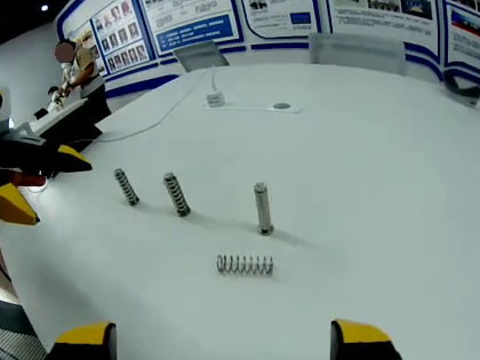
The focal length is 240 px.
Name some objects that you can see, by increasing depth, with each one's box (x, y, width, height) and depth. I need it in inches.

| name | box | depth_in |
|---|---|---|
| metal spring | [217, 255, 56, 20] | 8.9 |
| metal pin | [254, 183, 20, 52] | 9.4 |
| metal spring | [163, 173, 28, 44] | 10.5 |
| metal spring | [114, 168, 25, 38] | 11.9 |
| white plug adapter | [207, 91, 18, 16] | 21.4 |
| grey chair | [309, 33, 98, 42] | 27.4 |
| grey chair | [174, 40, 55, 32] | 59.3 |

